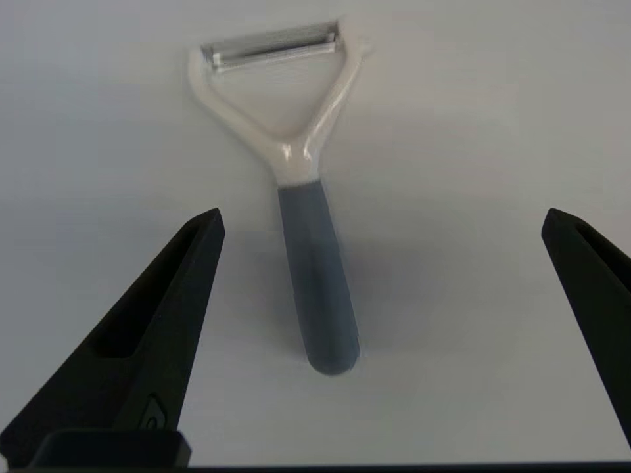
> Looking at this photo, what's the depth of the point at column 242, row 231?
about 8 inches
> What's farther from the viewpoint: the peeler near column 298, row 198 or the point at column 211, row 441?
the point at column 211, row 441
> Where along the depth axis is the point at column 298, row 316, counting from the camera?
about 8 inches
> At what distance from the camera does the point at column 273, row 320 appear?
about 8 inches
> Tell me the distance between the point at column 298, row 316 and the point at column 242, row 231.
about 2 inches
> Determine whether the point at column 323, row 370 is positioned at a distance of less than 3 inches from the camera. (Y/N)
N
